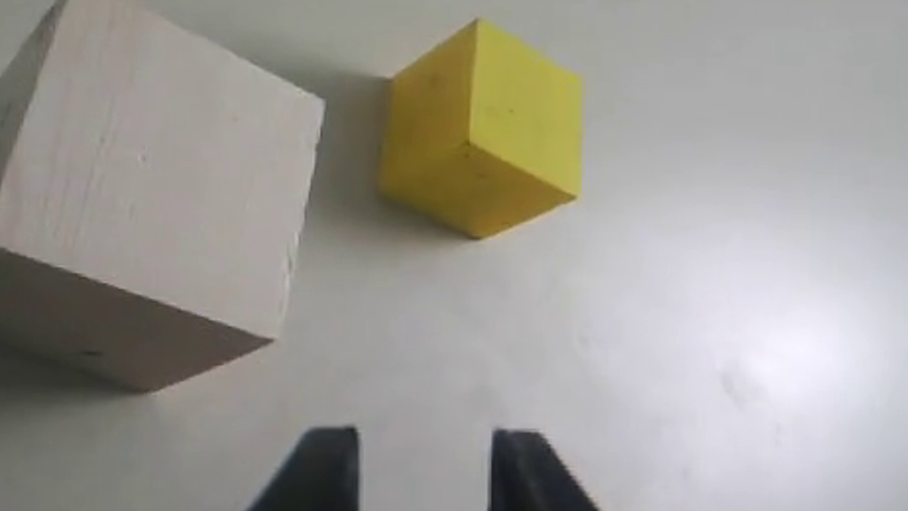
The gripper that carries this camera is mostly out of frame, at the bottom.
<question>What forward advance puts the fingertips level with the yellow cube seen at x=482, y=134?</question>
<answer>Around 25.7 centimeters forward.</answer>
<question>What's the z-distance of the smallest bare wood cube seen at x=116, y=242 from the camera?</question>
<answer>Roughly 24.3 centimeters.</answer>
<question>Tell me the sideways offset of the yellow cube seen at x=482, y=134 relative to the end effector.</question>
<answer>For the yellow cube seen at x=482, y=134: 2.0 centimeters to the right.</answer>
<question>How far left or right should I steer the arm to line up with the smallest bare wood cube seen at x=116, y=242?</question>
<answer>Estimate: 7.9 centimeters to the left.</answer>
